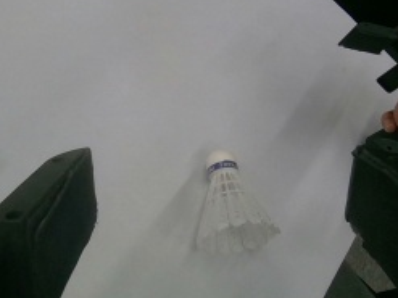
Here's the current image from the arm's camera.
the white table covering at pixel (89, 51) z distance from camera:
298 mm
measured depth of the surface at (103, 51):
304 mm
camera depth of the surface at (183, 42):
340 mm
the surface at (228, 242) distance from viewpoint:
287 mm
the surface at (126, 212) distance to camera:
266 mm
